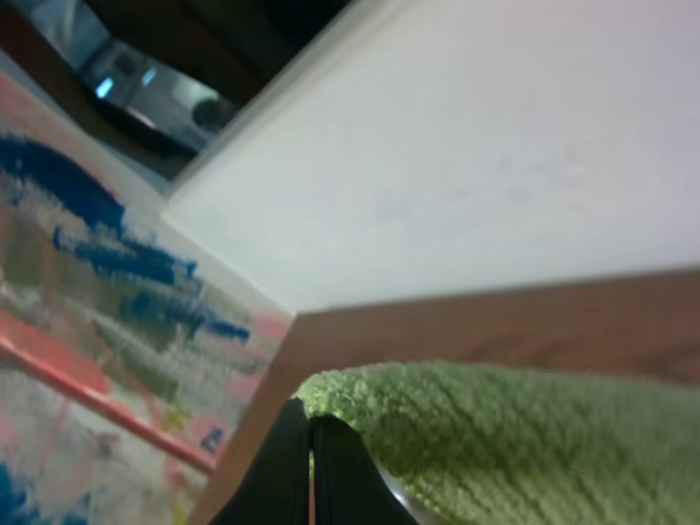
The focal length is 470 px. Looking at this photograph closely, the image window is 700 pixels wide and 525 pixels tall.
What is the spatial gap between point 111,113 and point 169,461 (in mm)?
802

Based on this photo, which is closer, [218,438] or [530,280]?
[530,280]

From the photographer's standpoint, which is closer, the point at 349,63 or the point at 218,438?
the point at 349,63

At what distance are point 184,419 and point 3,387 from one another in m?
0.393

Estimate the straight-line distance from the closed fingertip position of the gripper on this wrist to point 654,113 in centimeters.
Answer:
41.9

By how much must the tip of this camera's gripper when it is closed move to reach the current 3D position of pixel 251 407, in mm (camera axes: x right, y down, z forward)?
(-189, 256, 839)

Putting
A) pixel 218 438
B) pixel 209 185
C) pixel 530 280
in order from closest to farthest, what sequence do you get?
pixel 530 280 < pixel 209 185 < pixel 218 438

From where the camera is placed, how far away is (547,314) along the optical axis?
0.555 metres

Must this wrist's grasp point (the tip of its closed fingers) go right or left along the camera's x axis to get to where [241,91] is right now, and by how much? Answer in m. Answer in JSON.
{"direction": "left", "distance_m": 0.164}

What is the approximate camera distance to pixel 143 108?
0.903m

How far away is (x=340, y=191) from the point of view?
688 millimetres

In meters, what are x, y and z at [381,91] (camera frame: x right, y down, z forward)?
(0.032, -0.182, 0.505)

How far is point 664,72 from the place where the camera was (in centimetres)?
36.8

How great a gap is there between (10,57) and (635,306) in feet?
4.014

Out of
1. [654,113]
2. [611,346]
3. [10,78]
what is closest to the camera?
[654,113]

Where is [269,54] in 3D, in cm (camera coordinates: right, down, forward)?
(-11.6, -29.6, 66.2)

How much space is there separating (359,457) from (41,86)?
1.230 m

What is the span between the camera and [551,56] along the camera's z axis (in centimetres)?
39.6

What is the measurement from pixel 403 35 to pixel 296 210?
15.67 inches

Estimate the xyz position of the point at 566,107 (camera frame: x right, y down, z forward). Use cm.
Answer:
(18.5, -13.4, 42.5)

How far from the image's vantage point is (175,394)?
3.623 ft

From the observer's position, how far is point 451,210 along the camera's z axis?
0.604 metres

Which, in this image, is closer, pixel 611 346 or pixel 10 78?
pixel 611 346

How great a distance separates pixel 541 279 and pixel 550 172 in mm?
175

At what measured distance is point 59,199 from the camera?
0.986 metres

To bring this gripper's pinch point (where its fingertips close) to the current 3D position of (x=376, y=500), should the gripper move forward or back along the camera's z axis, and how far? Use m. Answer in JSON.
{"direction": "back", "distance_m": 0.035}

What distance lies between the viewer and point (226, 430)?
1160mm
